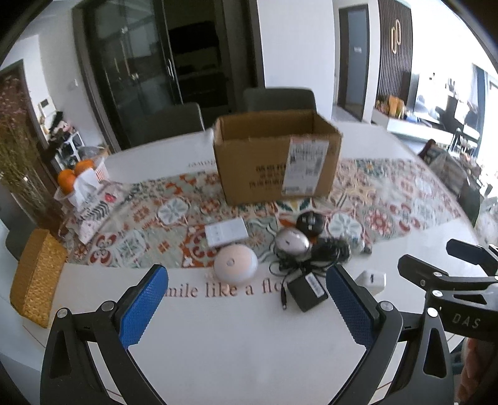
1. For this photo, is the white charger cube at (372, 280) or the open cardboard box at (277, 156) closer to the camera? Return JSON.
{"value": "white charger cube"}
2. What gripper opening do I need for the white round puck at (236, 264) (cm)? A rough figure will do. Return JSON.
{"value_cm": 7}
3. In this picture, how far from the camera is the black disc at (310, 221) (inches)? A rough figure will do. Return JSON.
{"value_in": 13}
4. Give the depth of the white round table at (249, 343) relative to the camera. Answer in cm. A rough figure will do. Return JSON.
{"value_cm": 23}
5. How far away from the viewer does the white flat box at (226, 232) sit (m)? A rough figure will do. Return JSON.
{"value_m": 0.35}
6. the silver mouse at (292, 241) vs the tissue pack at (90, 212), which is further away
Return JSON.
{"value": "tissue pack"}
